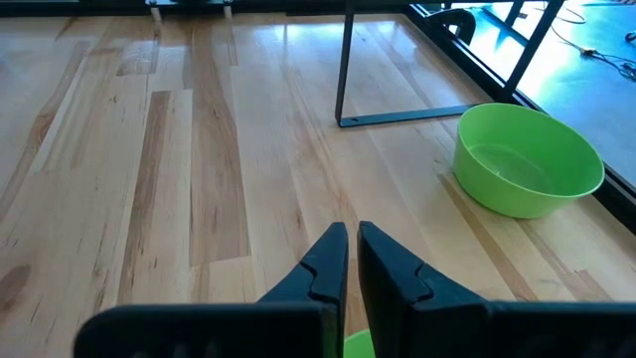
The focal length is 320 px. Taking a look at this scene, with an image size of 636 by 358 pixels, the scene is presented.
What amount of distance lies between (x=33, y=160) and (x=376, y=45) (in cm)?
44.3

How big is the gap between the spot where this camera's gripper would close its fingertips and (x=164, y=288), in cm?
16.9

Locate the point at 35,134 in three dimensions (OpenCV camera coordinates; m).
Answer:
(-0.278, -0.044, 0.307)

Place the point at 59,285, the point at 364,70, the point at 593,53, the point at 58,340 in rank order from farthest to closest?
the point at 593,53
the point at 364,70
the point at 59,285
the point at 58,340

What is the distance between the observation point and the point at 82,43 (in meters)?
0.431

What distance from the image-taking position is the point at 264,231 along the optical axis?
0.831ft

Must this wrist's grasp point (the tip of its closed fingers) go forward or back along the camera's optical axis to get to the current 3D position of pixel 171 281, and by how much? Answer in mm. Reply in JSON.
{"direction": "forward", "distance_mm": 112}

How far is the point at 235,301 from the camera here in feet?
0.704

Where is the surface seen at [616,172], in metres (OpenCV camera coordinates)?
(0.280, -0.008, 0.305)

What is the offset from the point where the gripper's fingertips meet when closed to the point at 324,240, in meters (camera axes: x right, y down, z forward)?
(-0.010, -0.002, -0.021)

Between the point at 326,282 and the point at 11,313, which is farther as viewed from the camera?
the point at 11,313

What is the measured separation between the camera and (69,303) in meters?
0.206

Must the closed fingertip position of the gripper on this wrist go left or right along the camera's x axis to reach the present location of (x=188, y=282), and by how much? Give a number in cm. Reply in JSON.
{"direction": "left", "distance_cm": 10.4}

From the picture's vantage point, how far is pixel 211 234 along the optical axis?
248 mm

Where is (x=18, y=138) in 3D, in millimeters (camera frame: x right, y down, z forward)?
(-288, -40, 301)

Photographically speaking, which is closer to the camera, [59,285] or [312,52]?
[59,285]

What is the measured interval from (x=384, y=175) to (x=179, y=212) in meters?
0.182

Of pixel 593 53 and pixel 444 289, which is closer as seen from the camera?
pixel 444 289

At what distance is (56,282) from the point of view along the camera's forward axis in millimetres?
214

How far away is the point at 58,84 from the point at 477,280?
1.559ft

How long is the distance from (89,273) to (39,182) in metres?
0.113

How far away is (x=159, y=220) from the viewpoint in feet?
0.831

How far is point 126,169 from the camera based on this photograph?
0.939 ft

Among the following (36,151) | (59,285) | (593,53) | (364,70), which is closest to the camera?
(59,285)

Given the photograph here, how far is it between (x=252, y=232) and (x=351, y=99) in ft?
0.696

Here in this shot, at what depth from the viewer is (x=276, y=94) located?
0.382 m

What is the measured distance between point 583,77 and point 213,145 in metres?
3.051
